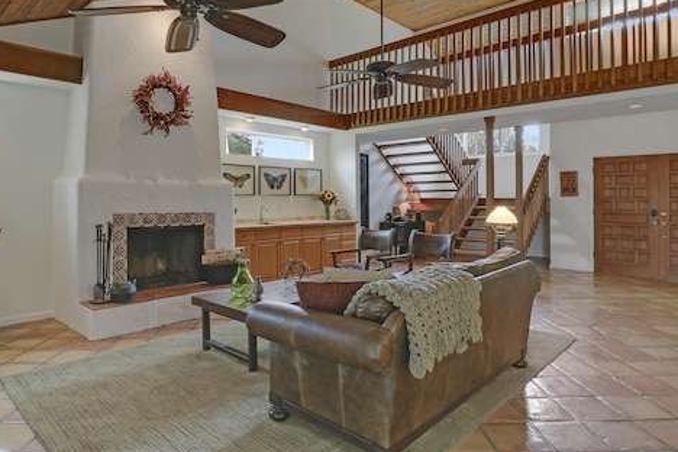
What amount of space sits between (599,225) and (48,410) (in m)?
8.11

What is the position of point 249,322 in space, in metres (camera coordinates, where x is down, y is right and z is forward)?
(0.55, -0.52, 2.58)

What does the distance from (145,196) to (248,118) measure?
96.7 inches

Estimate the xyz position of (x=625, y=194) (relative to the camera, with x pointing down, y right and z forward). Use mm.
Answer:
(-533, 4654, 7569)

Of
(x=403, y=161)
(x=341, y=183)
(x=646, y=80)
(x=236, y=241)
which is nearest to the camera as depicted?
(x=646, y=80)

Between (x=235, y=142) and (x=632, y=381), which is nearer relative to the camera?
(x=632, y=381)

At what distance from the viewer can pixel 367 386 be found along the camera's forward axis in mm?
2146

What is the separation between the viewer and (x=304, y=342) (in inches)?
89.5

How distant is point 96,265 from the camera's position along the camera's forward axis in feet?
14.3

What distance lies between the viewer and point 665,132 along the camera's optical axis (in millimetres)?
7120

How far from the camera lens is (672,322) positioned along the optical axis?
4863 millimetres

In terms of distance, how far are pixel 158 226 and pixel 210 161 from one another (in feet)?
3.31

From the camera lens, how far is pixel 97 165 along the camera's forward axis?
14.1 feet

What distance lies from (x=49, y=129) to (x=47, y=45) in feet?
3.02

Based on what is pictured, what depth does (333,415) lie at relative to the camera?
2327 mm

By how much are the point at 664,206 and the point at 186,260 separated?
23.6 feet

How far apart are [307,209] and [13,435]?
19.4ft

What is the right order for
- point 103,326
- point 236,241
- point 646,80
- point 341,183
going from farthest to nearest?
point 341,183 → point 236,241 → point 646,80 → point 103,326

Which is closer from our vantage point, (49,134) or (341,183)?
(49,134)

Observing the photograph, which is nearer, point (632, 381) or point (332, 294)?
point (332, 294)

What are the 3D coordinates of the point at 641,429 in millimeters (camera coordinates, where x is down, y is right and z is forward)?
(1124, 1671, 2665)

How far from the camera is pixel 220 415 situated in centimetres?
269

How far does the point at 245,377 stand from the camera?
10.8 feet
